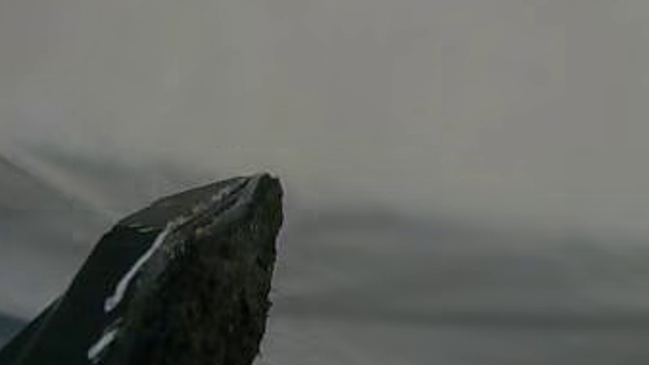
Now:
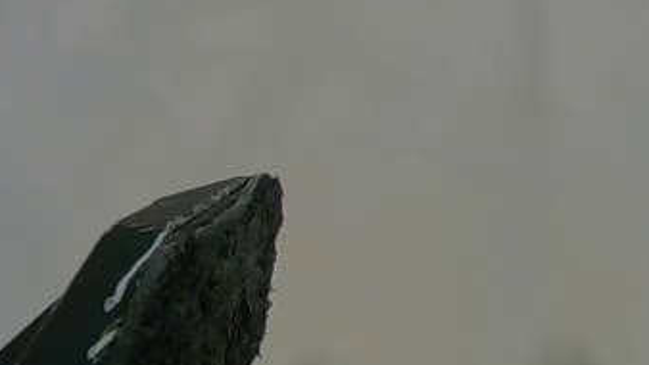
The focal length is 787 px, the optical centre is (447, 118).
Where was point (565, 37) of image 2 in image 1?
out of view
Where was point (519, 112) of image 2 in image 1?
out of view
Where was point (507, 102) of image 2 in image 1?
out of view
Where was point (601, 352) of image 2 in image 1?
[623, 28]
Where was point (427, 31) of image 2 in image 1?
out of view
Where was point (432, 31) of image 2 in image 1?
out of view
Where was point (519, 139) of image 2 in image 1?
out of view
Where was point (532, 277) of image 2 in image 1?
out of view
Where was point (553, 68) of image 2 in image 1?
out of view
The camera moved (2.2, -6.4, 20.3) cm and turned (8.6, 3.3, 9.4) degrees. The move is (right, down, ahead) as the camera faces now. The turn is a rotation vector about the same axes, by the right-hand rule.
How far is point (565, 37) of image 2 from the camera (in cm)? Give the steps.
Same point in image 1: out of view, so can't triangulate
Estimated depth ≈ 30.2 cm
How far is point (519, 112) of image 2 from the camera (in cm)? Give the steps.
Same point in image 1: out of view, so can't triangulate
Estimated depth ≈ 28.0 cm
